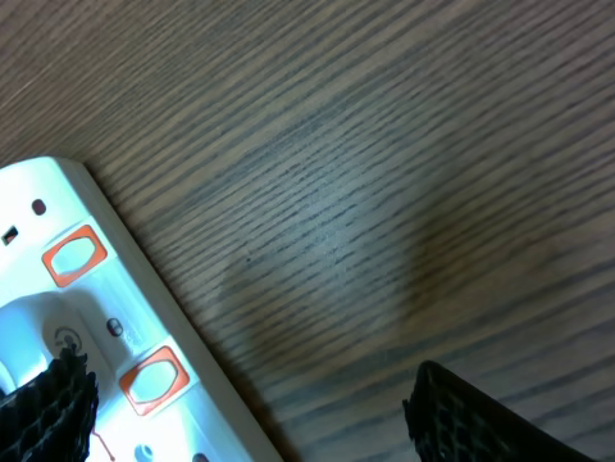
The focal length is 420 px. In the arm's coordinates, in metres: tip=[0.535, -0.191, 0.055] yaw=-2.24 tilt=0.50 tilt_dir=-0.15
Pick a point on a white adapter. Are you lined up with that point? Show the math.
White adapter: at (60, 284)
Where the gripper would land: (302, 324)
Offset right in the picture ≈ -0.084 m
Offset up in the picture ≈ 0.014 m
Picture right, in the arm's axes = (cos(yaw), sin(yaw)) = (cos(-2.24), sin(-2.24)) = (-0.620, -0.784)
Picture up, in the arm's axes = (-sin(yaw), cos(yaw)) = (0.784, -0.620)
Move = offset right × picture right + offset up × picture up = -0.084 × (-0.620, -0.784) + 0.014 × (0.784, -0.620) = (0.063, 0.057) m
New position = tip + move = (0.535, -0.191) + (0.063, 0.057) = (0.598, -0.134) m
Distance to move = √(0.063² + 0.057²) = 0.085 m
Lined up (within 0.02 m)? 0.085 ≥ 0.02, so no
